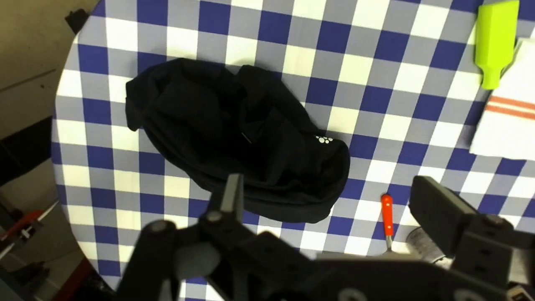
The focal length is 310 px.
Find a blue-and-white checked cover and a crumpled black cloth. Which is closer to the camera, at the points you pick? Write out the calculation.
Blue-and-white checked cover: pixel (376, 104), depth ~ 49.8 cm
Crumpled black cloth: pixel (234, 126), depth ~ 43.9 cm
Depths: 43.9 < 49.8
Closer: crumpled black cloth
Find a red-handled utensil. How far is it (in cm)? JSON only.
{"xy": [387, 215], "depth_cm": 56.5}
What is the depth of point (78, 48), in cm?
45.2
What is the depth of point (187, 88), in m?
0.401
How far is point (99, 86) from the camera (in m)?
0.475
